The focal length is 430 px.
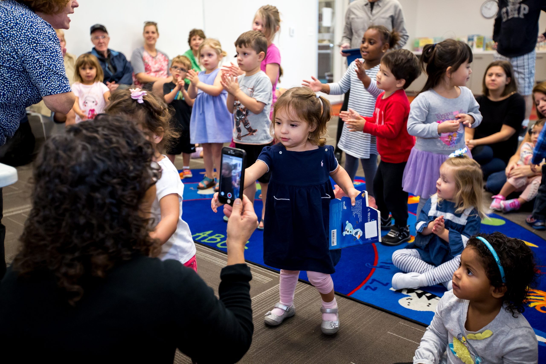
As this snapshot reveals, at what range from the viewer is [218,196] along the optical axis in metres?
1.23

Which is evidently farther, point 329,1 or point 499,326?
point 329,1

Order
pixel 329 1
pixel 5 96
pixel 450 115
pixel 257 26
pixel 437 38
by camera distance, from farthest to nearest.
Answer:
pixel 437 38
pixel 329 1
pixel 257 26
pixel 450 115
pixel 5 96

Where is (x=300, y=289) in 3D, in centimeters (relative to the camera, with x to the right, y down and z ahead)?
(14, 53, 208)

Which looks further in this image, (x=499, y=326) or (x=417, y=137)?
(x=417, y=137)

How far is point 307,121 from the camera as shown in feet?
5.35

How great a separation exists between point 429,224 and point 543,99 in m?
1.71

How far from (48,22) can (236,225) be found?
1242 mm

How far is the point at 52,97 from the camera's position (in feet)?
5.09

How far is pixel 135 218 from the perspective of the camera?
748 millimetres

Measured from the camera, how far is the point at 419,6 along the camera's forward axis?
410 inches

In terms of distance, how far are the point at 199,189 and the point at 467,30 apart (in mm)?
8642

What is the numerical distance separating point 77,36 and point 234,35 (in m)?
2.57

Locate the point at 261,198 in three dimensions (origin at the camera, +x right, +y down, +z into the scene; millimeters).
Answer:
(-90, 127, 3348)

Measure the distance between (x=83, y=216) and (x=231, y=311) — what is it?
1.17 feet

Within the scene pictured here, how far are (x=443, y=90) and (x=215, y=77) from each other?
1746 mm

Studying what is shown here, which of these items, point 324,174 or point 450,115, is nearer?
point 324,174

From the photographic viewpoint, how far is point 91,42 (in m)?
4.98

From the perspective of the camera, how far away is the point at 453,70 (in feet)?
7.50

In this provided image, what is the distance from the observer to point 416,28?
1061 centimetres

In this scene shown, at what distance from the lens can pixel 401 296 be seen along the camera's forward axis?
2008 mm

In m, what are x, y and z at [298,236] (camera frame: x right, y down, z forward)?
(0.10, 0.21, 1.66)

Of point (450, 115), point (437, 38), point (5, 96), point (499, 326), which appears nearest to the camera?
point (499, 326)
